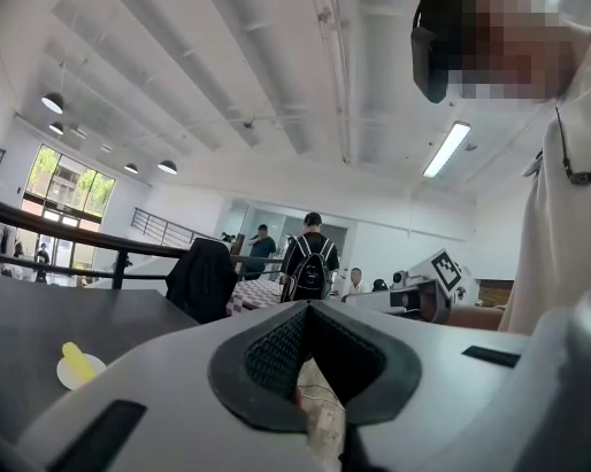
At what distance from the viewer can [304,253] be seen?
145.6 centimetres

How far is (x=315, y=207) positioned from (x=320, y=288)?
2.673 m

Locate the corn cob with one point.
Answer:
(76, 358)

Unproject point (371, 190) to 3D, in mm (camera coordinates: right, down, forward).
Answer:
(1713, -1017, 3574)

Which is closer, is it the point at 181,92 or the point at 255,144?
the point at 181,92

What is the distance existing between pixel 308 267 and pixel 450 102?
286.7cm

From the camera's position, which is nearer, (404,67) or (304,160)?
(404,67)

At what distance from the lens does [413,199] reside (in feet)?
10.773

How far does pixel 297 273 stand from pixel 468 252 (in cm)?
393.0

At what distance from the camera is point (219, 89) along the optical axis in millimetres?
2481

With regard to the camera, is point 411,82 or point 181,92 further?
point 181,92

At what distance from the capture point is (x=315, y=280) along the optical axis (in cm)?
144.4

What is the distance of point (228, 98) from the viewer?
2.689 m

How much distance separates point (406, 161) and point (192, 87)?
4.612 meters

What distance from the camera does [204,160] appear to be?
4781 millimetres

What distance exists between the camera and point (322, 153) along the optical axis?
3707mm

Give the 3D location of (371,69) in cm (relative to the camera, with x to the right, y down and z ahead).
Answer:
(96.1, -215.3, 152.2)

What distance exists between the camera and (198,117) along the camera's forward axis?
10.676ft
